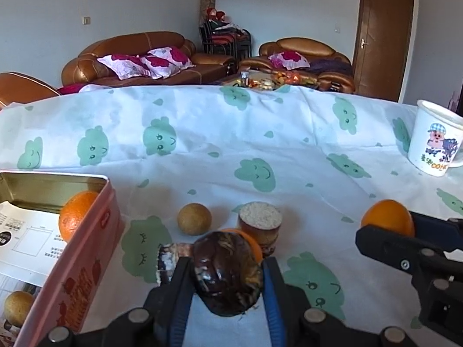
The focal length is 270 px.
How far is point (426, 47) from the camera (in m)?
2.620
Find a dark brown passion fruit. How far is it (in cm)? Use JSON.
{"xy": [227, 278], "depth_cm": 10.1}
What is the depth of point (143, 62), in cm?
233.9
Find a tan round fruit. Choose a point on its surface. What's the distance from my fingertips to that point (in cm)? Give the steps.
Where the fingertips would meet: at (226, 267), depth ~ 13.1 cm
Tan round fruit: at (193, 218), depth ~ 20.9 cm
Forward = object depth - fingertip depth = 20.9 - 13.1 = 7.8 cm
Right of the fingertips ~ -2.6 cm
Down from the fingertips ~ -1.8 cm
Straight-line distance = sqrt(forward**2 + right**2 + down**2) = sqrt(7.8**2 + (-2.6)**2 + (-1.8)**2) = 8.4 cm
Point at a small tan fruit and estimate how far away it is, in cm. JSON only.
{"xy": [18, 306], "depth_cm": 12.1}
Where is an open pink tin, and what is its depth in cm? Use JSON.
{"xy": [83, 270], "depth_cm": 15.1}
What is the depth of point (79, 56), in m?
2.112
